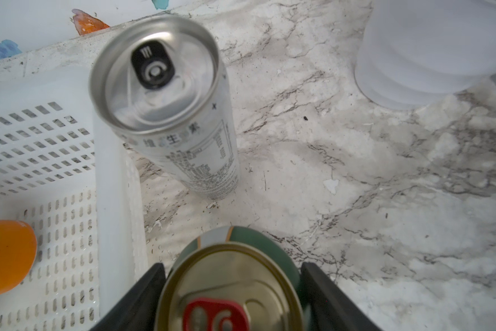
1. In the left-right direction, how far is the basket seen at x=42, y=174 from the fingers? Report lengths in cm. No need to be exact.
Left 20 cm
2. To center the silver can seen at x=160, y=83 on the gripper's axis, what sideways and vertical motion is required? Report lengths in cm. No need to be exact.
Left 3 cm, up 8 cm
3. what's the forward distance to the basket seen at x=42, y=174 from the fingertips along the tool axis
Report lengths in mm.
111 mm
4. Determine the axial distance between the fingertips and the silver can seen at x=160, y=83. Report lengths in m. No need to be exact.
0.02 m
